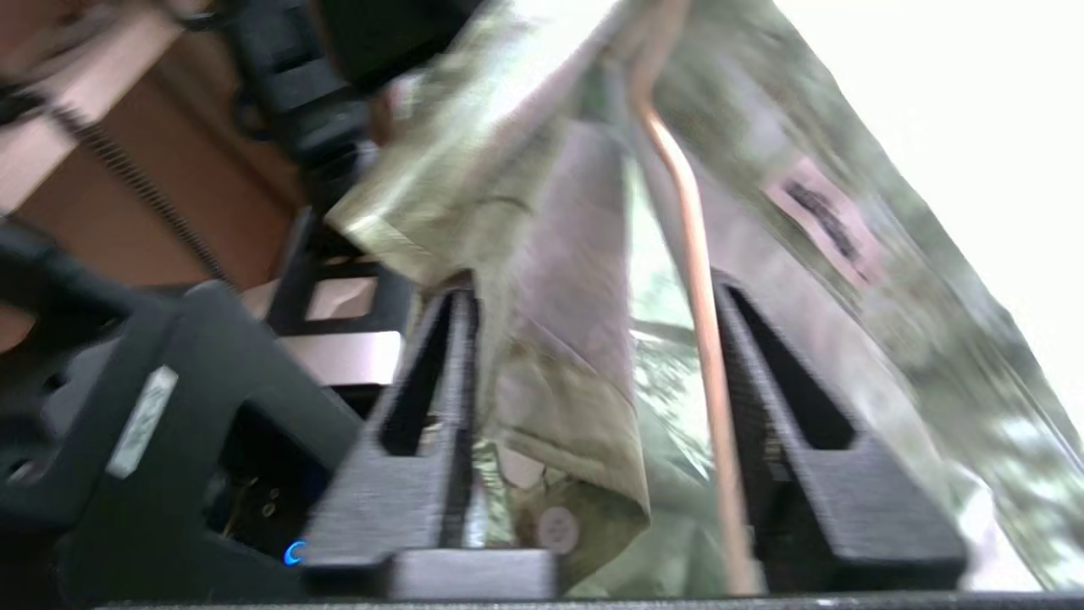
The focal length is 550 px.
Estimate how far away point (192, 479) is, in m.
0.235
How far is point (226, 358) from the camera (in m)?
0.260
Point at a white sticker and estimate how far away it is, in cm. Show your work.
Location: (156, 392)
Opposite edges: (117, 477), (168, 368)
Size in pixels = √((168 − 117)² + (477 − 368)²) = 120 px
Physical size ≈ 4.4 cm
Depth = focal length × physical size ÷ size in pixels = 550 × 4.4 ÷ 120 = 20.2 cm
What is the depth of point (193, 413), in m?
0.238
